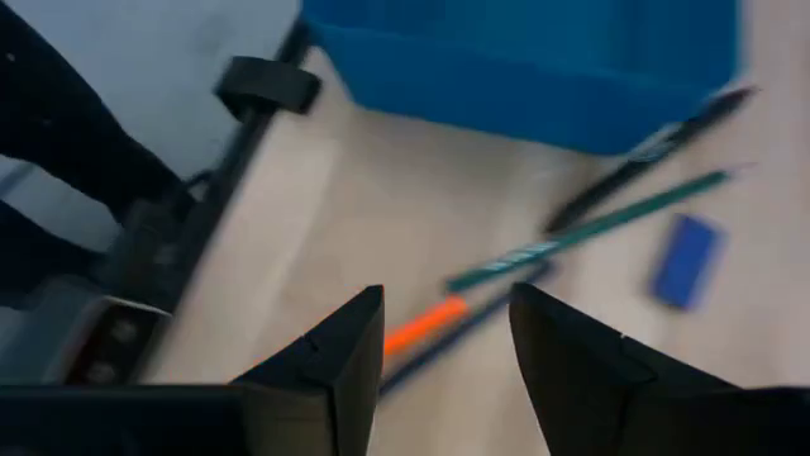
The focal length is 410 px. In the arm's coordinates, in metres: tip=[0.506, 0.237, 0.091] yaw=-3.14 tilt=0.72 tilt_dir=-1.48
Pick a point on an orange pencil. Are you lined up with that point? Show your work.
Orange pencil: pixel (424, 326)
Spot straight below the gripper: (443, 337)
Error right in the image ~ -0.009 m
Error up in the image ~ 0.005 m
Image right, in the arm's axes = (cos(yaw), sin(yaw)) = (cos(-3.14), sin(-3.14)) = (-1.000, -0.002)
Image up, in the arm's axes = (-sin(yaw), cos(yaw)) = (0.002, -1.000)
Move = error right * image right + error up * image up = -0.009 * (-1.000, -0.002) + 0.005 * (0.002, -1.000) = (0.009, -0.005) m
New position = tip + move = (0.506, 0.237) + (0.009, -0.005) = (0.515, 0.232) m
Length of the move = sqrt(0.009**2 + (-0.005)**2) = 0.010 m
Lined up (within 0.02 m)? 0.010 < 0.02, so yes
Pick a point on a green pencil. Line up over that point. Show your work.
Green pencil: pixel (595, 228)
Spot straight below the gripper: (443, 337)
Error right in the image ~ 0.078 m
Error up in the image ~ 0.053 m
Image right, in the arm's axes = (cos(yaw), sin(yaw)) = (cos(-3.14), sin(-3.14)) = (-1.000, -0.002)
Image up, in the arm's axes = (-sin(yaw), cos(yaw)) = (0.002, -1.000)
Move = error right * image right + error up * image up = 0.078 * (-1.000, -0.002) + 0.053 * (0.002, -1.000) = (-0.078, -0.053) m
New position = tip + move = (0.506, 0.237) + (-0.078, -0.053) = (0.428, 0.184) m
Length of the move = sqrt((-0.078)**2 + (-0.053)**2) = 0.094 m
Already lined up (within 0.02 m)? 0.094 >= 0.02, so no
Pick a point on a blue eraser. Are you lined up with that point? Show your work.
Blue eraser: pixel (685, 259)
Spot straight below the gripper: (443, 337)
Error right in the image ~ 0.117 m
Error up in the image ~ 0.036 m
Image right, in the arm's axes = (cos(yaw), sin(yaw)) = (cos(-3.14), sin(-3.14)) = (-1.000, -0.002)
Image up, in the arm's axes = (-sin(yaw), cos(yaw)) = (0.002, -1.000)
Move = error right * image right + error up * image up = 0.117 * (-1.000, -0.002) + 0.036 * (0.002, -1.000) = (-0.117, -0.036) m
New position = tip + move = (0.506, 0.237) + (-0.117, -0.036) = (0.389, 0.201) m
Length of the move = sqrt((-0.117)**2 + (-0.036)**2) = 0.122 m
Lined up (within 0.02 m)? 0.122 >= 0.02, so no
